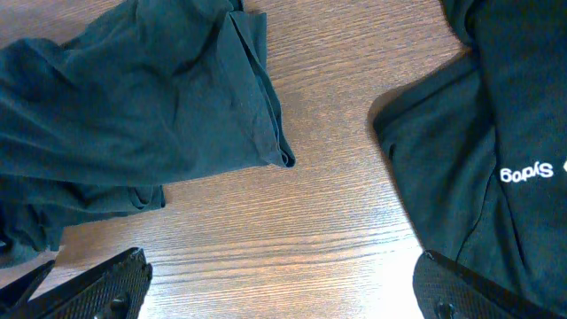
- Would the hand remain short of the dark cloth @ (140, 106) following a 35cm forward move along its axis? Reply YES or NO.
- NO.
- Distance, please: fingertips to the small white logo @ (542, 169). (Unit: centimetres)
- 25.7cm.
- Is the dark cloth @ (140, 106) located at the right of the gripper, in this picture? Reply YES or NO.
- NO.
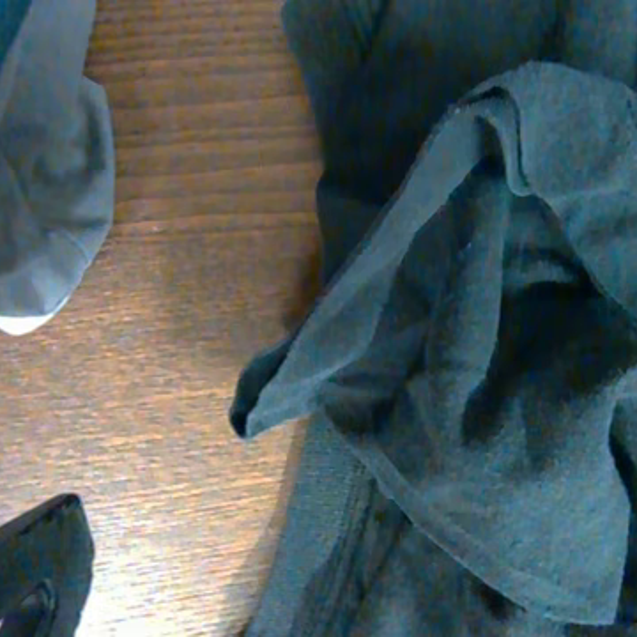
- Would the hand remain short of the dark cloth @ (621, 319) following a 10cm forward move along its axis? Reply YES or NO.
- NO.
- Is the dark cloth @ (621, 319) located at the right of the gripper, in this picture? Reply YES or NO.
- YES.
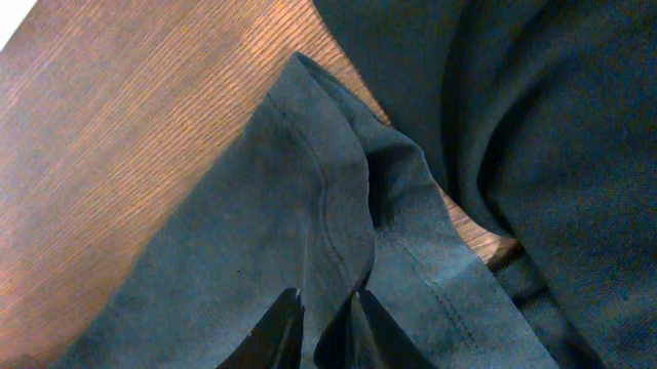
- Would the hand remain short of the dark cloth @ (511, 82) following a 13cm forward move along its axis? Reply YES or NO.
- NO.
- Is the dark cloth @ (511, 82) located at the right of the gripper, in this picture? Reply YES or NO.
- YES.
